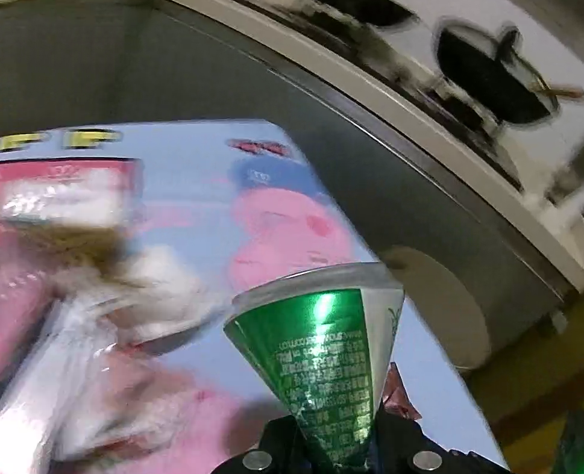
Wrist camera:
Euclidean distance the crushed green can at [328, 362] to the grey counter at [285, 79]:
0.661 m.
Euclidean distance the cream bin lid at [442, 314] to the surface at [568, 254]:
0.270 m.
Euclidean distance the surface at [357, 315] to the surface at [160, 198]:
0.292 m.
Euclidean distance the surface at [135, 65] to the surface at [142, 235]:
0.695 m.
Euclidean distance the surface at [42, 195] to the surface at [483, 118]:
0.874 m.
